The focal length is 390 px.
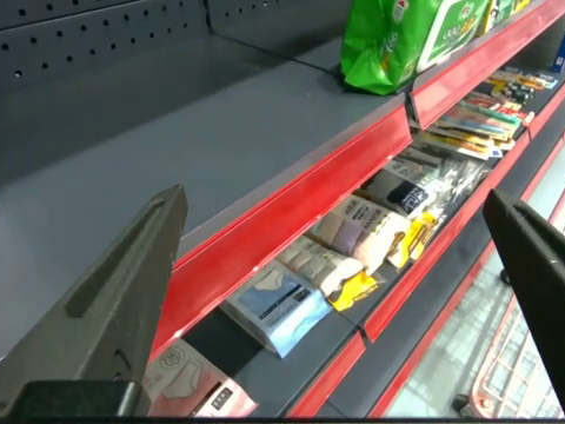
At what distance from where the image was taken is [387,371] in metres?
0.979

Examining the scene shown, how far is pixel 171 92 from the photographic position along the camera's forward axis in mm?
410

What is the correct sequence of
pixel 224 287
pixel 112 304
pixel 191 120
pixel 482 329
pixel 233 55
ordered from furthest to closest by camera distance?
pixel 482 329 → pixel 233 55 → pixel 191 120 → pixel 224 287 → pixel 112 304

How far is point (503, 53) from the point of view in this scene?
0.515 metres

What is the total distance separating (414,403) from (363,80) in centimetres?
96.7

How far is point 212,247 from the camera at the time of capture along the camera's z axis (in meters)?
0.252

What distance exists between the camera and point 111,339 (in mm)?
83

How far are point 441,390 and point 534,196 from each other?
94.5 cm

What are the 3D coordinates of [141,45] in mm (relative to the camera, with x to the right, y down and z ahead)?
(-171, -203, 490)

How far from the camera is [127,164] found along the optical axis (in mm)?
316

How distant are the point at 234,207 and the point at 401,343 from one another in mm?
917

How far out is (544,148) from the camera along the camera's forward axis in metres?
1.555

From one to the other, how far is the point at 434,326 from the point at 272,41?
35.64 inches

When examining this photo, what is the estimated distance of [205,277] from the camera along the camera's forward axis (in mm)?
252

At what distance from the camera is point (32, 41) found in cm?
41.7

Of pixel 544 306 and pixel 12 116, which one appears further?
pixel 12 116

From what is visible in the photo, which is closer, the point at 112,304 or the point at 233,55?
the point at 112,304

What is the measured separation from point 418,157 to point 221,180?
73.2 centimetres

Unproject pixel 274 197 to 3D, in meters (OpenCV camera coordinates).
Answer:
(-0.005, -0.010, 0.282)

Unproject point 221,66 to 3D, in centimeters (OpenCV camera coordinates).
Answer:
(-6.8, -16.5, 45.1)

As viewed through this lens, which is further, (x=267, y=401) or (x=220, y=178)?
(x=267, y=401)

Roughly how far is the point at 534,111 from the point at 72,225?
129.6cm

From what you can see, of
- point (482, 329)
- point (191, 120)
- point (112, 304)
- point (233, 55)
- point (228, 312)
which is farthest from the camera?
point (482, 329)
